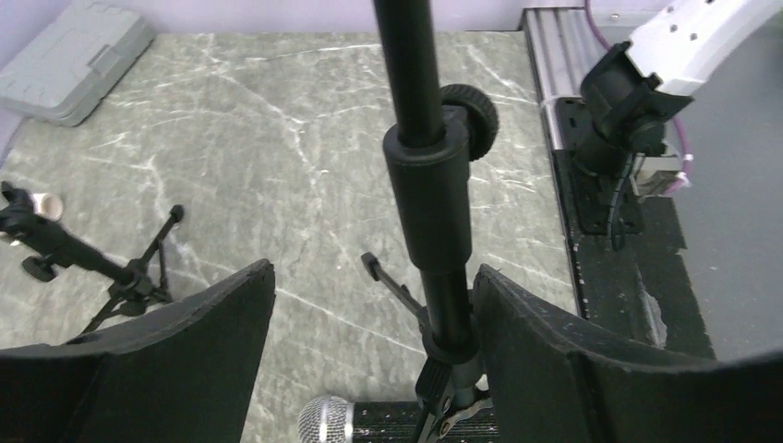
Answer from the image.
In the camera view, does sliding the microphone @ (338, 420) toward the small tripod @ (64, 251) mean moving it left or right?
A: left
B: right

A

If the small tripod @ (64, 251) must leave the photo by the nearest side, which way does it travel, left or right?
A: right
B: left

B

